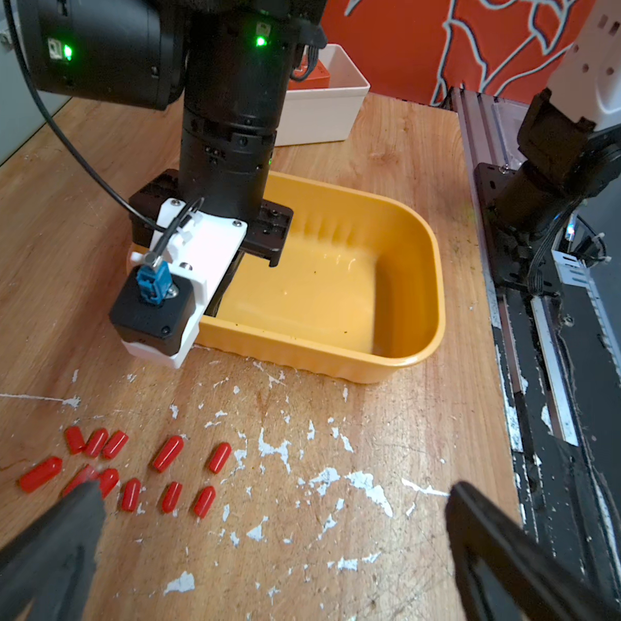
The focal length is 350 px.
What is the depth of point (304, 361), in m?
0.275
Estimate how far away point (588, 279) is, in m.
0.391
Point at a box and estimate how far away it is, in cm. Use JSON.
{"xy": [433, 280], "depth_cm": 28.2}
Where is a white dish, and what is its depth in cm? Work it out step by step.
Position in the image: (327, 107)
Endpoints: (304, 143), (345, 52)
Apparent size = sqrt((345 - 304)^2 + (143 - 52)^2) = 100 px
Actual size ≈ 13.3 cm
Distance = focal length * actual size / apparent size = 350 * 13.3 / 100 = 46.5 cm
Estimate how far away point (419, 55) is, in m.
0.598
